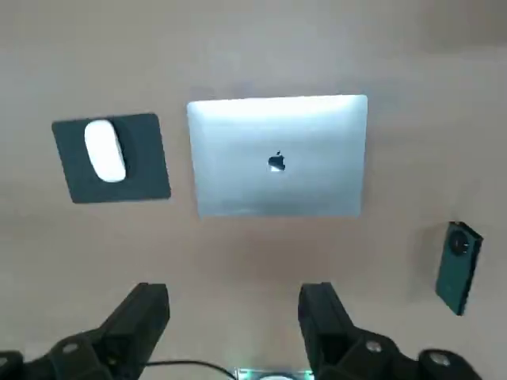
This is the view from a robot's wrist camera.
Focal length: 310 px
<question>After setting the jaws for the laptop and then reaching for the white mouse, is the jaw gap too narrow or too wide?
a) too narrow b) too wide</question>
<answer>b</answer>
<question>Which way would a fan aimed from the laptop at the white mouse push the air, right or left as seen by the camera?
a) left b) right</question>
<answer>a</answer>
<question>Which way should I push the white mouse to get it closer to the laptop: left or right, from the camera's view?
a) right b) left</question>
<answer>a</answer>
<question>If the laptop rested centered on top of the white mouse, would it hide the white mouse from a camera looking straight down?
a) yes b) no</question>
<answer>a</answer>
